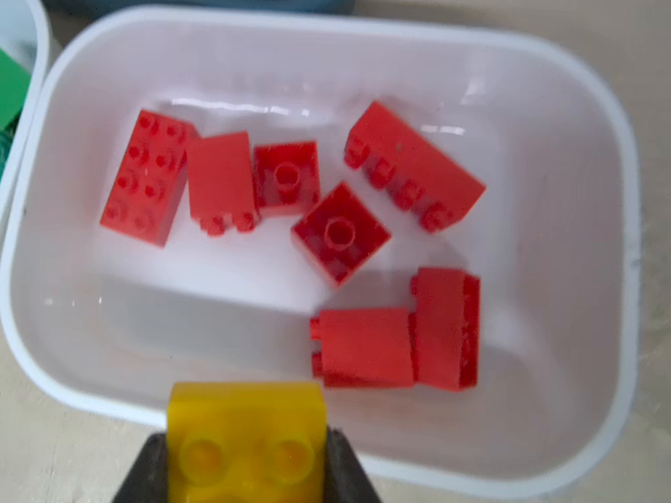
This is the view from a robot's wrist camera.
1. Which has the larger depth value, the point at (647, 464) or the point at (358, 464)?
Farther: the point at (647, 464)
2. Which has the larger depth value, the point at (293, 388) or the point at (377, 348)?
Farther: the point at (377, 348)
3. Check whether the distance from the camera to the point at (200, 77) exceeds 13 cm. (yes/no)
yes
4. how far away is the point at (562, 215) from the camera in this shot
Approximately 22.4 cm.
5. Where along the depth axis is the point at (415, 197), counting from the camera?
It's roughly 22.5 cm from the lens.
